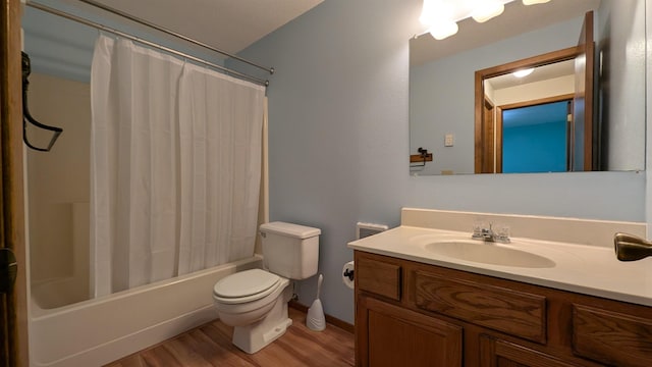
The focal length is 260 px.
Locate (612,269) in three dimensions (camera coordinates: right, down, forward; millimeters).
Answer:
(873, 262, 781)

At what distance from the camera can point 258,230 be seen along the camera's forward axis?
236 cm

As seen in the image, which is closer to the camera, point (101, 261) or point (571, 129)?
point (571, 129)

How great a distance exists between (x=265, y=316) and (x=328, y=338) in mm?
445

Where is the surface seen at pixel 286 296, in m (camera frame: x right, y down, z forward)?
(-0.29, 0.84, 1.91)

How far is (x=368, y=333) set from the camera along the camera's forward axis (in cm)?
108

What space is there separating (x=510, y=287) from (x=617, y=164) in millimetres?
753

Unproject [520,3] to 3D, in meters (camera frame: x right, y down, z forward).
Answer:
(0.92, -0.85, 1.21)

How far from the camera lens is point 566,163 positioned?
1.12 m

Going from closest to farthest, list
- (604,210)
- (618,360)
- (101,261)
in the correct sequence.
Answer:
(618,360), (604,210), (101,261)

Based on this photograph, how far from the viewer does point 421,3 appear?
1.45 metres

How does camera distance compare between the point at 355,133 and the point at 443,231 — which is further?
the point at 355,133

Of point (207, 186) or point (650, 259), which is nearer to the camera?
point (650, 259)

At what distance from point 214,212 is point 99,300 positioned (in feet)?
2.69

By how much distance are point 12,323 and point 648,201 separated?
185 cm

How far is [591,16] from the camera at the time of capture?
1.06 metres

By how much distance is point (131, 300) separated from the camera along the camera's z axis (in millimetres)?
1572

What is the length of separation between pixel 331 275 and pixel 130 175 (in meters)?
1.48

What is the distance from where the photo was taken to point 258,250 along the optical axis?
2.41 metres

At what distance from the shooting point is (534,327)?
0.73 meters

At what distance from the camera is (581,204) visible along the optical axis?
1.09 meters

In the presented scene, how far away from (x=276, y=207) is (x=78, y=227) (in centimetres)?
150

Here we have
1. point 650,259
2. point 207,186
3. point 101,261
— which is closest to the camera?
point 650,259
